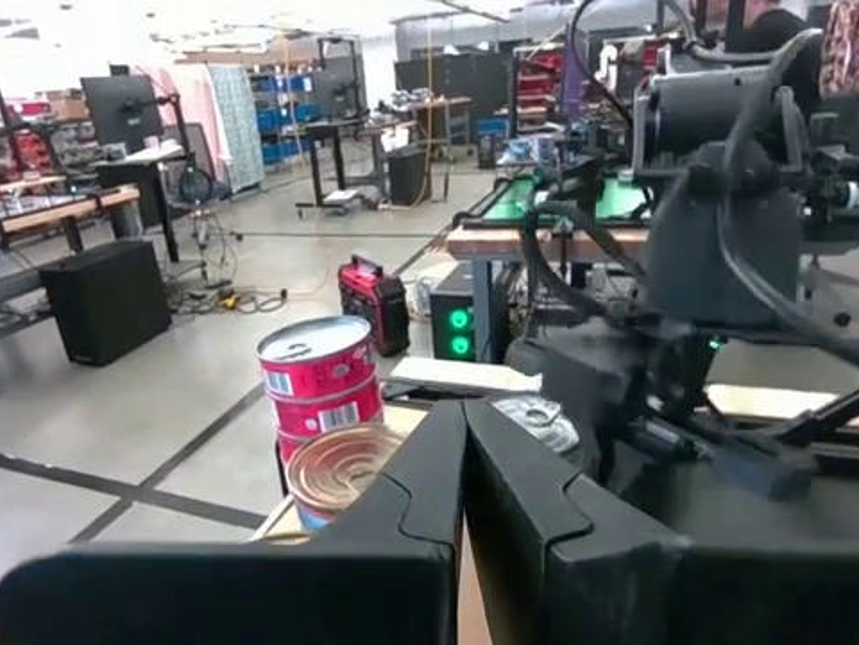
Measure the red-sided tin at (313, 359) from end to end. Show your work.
Real size: about 7.9 cm
Edge pixels: (263, 371), (372, 346)
Size in the image = sqrt((372 - 263)^2 + (371 - 346)^2) = 112 px
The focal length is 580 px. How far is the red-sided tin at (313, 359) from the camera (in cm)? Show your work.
Depth = focal length * real size / size in the image = 580 * 7.9 / 112 = 40.9 cm
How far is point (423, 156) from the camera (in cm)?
553.1
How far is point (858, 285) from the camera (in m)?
3.26
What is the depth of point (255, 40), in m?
5.49
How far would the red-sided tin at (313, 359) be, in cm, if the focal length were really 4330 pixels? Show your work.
Depth = focal length * real size / size in the image = 4330 * 7.9 / 112 = 305.4 cm
